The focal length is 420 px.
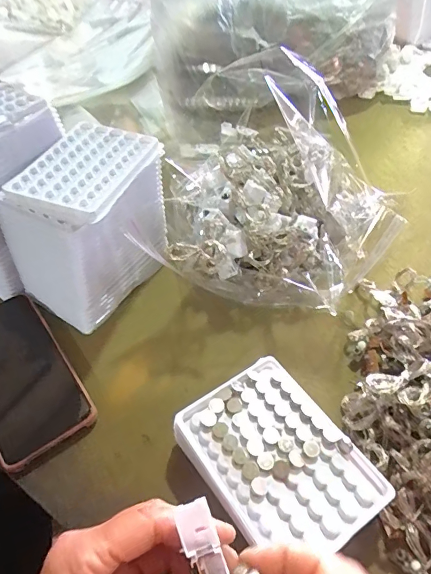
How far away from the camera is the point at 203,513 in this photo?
0.229m

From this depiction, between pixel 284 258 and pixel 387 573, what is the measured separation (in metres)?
0.266

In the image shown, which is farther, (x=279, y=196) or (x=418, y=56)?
(x=418, y=56)

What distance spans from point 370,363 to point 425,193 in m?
0.285

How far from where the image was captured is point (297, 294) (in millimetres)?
414

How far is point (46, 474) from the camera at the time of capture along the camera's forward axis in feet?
1.044

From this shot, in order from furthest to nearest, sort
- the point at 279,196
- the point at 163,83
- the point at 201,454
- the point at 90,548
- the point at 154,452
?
1. the point at 163,83
2. the point at 279,196
3. the point at 154,452
4. the point at 201,454
5. the point at 90,548

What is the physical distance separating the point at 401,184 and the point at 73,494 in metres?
0.511

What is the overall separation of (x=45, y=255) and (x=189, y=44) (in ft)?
1.315

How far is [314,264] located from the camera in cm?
42.5

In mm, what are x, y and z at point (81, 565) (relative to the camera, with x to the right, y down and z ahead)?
(-67, 139, 208)

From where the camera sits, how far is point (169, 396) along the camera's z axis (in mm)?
360

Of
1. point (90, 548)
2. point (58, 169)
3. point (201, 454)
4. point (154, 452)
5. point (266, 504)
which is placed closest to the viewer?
point (90, 548)

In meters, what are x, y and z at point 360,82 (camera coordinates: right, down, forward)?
(0.237, -0.335, 0.682)

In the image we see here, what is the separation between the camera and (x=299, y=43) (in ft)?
2.096

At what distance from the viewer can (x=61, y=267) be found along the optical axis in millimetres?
378

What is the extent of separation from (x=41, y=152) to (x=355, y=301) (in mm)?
335

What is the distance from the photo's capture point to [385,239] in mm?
377

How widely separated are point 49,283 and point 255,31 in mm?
485

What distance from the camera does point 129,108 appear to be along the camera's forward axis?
0.738m

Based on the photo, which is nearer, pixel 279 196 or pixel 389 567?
pixel 389 567

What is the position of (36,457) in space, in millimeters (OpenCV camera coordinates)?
(-138, 131, 320)

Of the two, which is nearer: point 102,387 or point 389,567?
point 389,567
